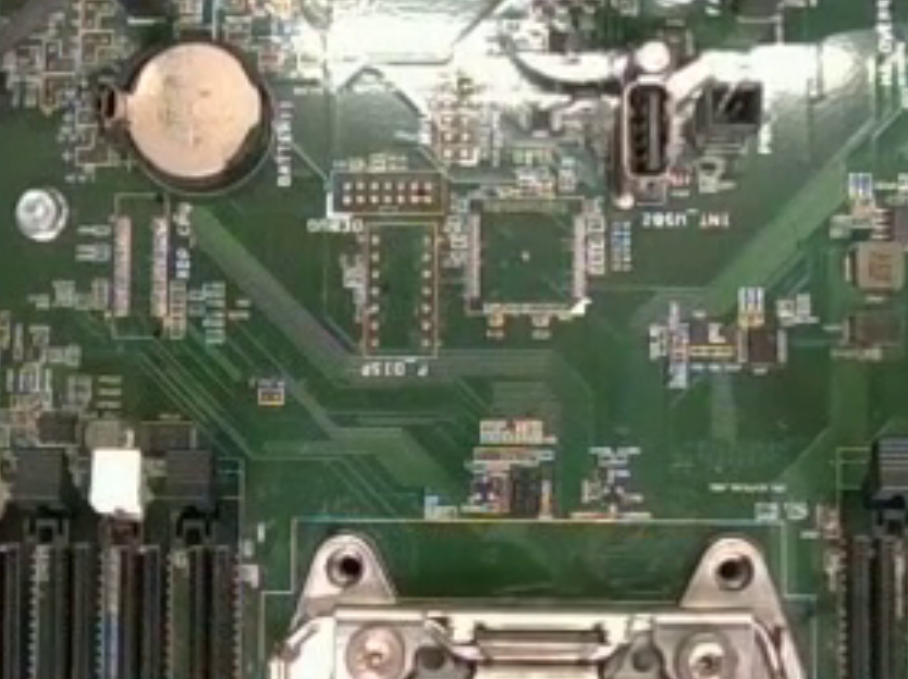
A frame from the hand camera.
Would cropping away the right half of this picture keep the coin battery at column 197, row 115 in view?
yes

If the image centre were the origin and the x-axis pointed right, would the coin battery at column 197, row 115's x value be positive or negative?
negative

